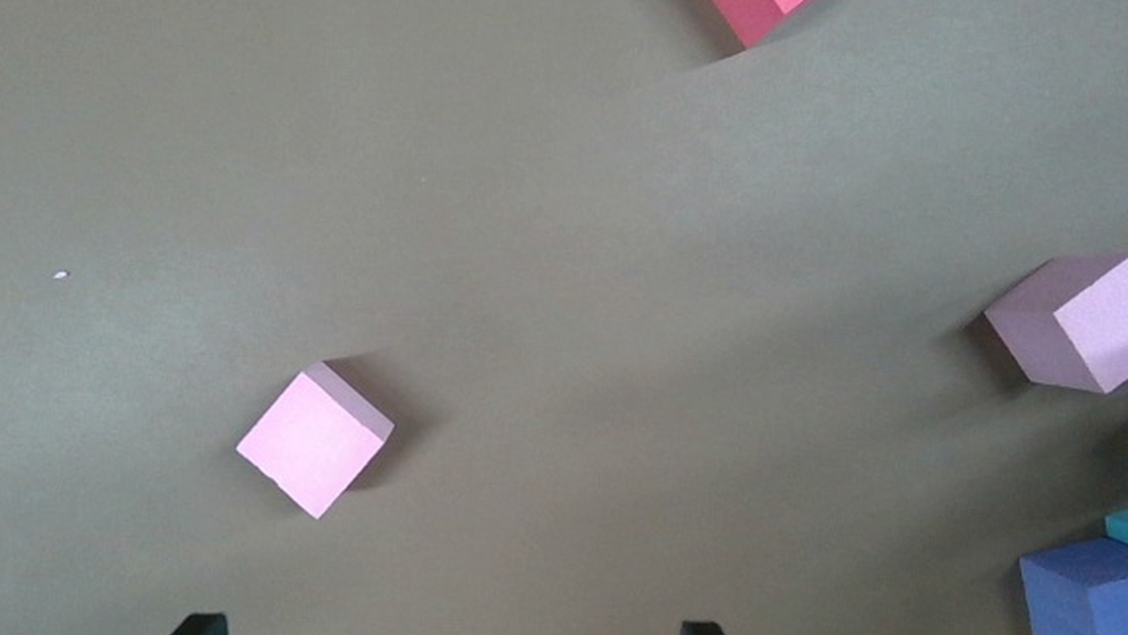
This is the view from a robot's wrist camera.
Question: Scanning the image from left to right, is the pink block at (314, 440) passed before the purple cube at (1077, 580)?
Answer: yes

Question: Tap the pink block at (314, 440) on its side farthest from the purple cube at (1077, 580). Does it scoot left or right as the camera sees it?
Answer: right

